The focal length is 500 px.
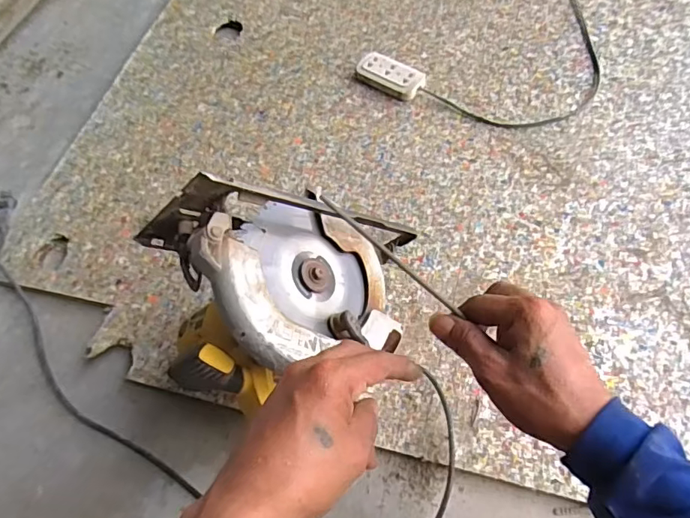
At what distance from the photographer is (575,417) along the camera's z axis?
0.933ft

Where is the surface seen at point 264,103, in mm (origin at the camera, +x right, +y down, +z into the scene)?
(-136, -265, 870)

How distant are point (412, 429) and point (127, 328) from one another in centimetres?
40.4

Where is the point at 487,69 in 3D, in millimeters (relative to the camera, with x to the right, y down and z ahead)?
(244, -322, 841)

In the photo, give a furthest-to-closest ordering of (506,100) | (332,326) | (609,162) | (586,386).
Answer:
1. (506,100)
2. (609,162)
3. (332,326)
4. (586,386)

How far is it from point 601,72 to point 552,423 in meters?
0.727

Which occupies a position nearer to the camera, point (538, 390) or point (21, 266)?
point (538, 390)

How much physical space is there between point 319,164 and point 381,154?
0.323 feet

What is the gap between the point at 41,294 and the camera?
0.751m

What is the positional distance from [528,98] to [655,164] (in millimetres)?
218

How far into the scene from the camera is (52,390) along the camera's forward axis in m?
0.689

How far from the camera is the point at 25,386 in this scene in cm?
69.6

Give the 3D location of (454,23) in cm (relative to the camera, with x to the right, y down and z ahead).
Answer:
(20.0, -42.7, 90.1)

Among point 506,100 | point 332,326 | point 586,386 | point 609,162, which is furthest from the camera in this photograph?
point 506,100

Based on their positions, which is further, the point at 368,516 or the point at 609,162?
the point at 609,162

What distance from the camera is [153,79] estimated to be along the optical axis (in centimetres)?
92.0

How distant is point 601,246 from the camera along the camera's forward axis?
0.673 m

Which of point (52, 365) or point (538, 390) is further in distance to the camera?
point (52, 365)

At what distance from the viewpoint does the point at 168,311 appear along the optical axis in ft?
2.337

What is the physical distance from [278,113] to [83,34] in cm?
45.9

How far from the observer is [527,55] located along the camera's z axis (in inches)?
33.22

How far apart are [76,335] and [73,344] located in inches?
0.49

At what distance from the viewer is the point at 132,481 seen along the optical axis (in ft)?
2.090
